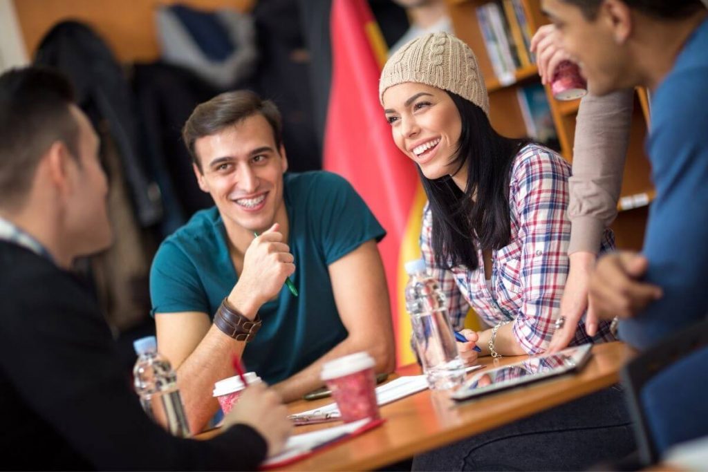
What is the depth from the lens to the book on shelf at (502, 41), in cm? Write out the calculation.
Edge pixels: (489, 2), (511, 70)
Actual span parallel to the image plane ~ 31.1 cm
Apparent span = sqrt((511 - 489)**2 + (70 - 2)**2) = 71 px
Focal length ~ 830 px
Distance from the camera = focal length * actual span / apparent span = 830 * 31.1 / 71 = 363.6 cm
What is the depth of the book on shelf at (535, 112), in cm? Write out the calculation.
Edge pixels: (536, 82), (554, 150)
Actual span parallel to the image plane ~ 31.2 cm
Apparent span = sqrt((554 - 536)**2 + (150 - 82)**2) = 70 px
Distance from the camera = focal length * actual span / apparent span = 830 * 31.2 / 70 = 369.9 cm
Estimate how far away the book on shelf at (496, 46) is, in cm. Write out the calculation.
Edge pixels: (485, 4), (507, 84)
Actual span parallel to the image plane ~ 36.5 cm
Apparent span = sqrt((507 - 485)**2 + (84 - 4)**2) = 83 px
Distance from the camera = focal length * actual span / apparent span = 830 * 36.5 / 83 = 365.0 cm
